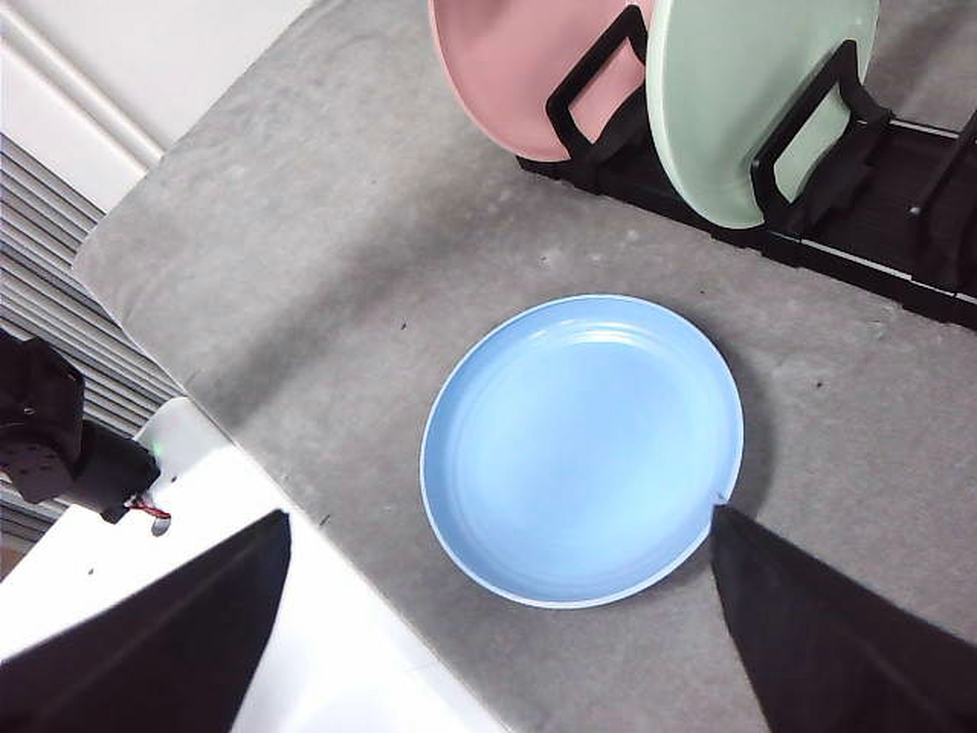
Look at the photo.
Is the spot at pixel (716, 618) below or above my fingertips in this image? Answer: Below.
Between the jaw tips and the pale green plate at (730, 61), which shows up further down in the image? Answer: The jaw tips.
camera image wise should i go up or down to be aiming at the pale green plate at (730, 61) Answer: Up.
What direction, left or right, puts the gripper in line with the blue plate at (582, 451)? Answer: Right.
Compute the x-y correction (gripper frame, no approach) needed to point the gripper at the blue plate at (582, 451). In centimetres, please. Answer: Right: 5.0 cm and down: 13.1 cm.
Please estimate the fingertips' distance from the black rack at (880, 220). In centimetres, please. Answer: Approx. 39.2 cm.
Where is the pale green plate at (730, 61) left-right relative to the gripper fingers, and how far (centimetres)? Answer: Right: 12.8 cm.
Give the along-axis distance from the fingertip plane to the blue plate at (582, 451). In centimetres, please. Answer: Approx. 27.1 cm.
